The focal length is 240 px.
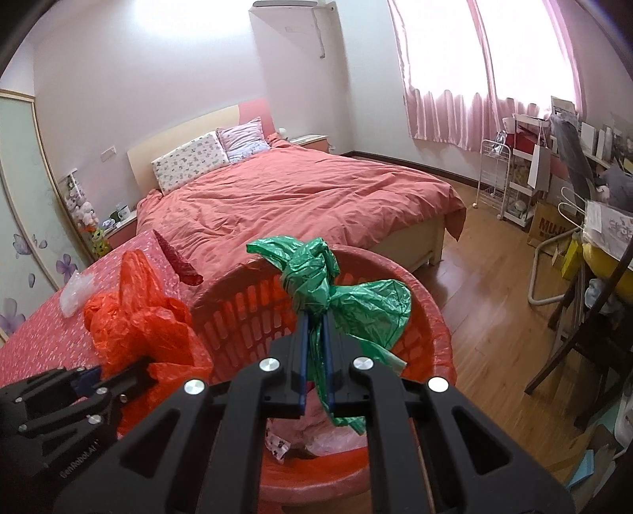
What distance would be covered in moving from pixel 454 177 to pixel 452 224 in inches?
53.02

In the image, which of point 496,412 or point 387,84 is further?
point 387,84

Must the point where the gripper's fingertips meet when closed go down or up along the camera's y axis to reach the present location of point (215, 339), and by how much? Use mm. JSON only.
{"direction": "down", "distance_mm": 67}

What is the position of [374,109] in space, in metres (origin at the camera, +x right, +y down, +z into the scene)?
(0.698, -1.739, 2.387)

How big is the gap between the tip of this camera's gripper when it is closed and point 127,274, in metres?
0.145

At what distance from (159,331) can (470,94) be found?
7.703ft

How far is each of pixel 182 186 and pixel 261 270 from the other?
1967 millimetres

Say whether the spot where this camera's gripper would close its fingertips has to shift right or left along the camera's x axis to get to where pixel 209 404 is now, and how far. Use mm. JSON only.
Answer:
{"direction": "left", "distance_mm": 34}

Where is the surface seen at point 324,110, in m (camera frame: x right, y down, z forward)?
(0.120, -1.816, 2.578)

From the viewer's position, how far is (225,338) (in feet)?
0.974

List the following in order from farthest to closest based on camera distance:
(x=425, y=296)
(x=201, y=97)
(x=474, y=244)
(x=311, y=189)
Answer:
1. (x=201, y=97)
2. (x=474, y=244)
3. (x=311, y=189)
4. (x=425, y=296)

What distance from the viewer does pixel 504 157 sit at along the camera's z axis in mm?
1185

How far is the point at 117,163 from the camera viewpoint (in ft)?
5.308

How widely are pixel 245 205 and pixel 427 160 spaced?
199.8cm

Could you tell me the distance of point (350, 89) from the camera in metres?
2.484

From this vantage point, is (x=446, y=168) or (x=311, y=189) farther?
(x=446, y=168)

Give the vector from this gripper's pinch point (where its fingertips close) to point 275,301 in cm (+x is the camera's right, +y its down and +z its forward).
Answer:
(-5.7, 2.3, 20.9)

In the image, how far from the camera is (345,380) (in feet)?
0.242

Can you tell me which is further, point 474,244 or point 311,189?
point 474,244

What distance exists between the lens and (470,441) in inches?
1.79

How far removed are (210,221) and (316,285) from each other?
1.086 metres

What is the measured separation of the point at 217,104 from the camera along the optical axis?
76.17 inches

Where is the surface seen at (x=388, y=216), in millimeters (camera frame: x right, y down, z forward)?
(256, -150, 809)

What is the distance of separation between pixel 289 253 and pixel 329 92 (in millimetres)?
3115

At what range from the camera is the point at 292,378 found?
0.241ft

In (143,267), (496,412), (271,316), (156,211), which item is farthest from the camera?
(156,211)

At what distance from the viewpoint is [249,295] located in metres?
0.316
